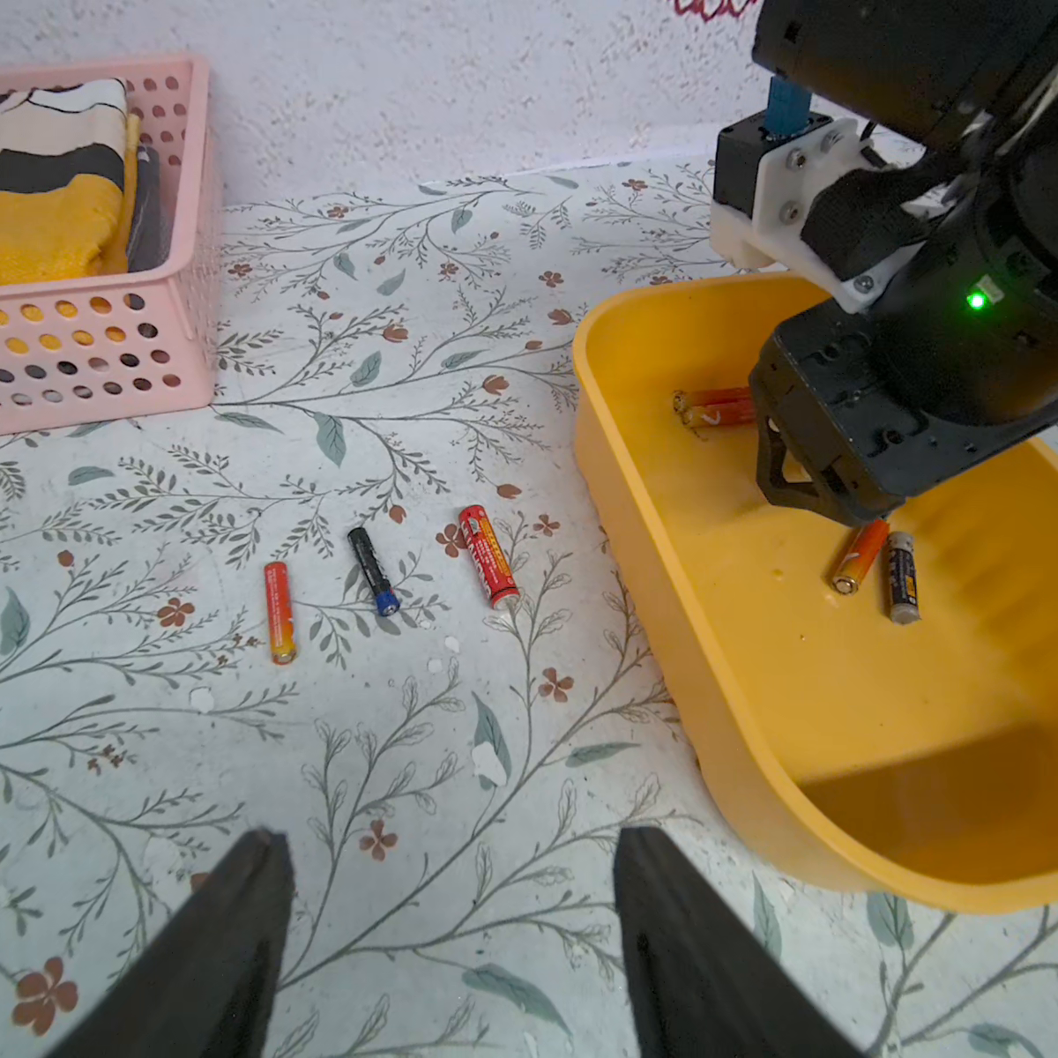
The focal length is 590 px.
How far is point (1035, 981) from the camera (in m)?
0.191
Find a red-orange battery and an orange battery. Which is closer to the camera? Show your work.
Red-orange battery: pixel (475, 523), depth ≈ 27.4 cm
Orange battery: pixel (281, 622), depth ≈ 24.7 cm
Depths: 24.7 < 27.4
Answer: orange battery
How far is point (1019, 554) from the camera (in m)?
0.238
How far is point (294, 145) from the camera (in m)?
0.450
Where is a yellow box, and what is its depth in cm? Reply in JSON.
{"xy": [1039, 747], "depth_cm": 22.6}
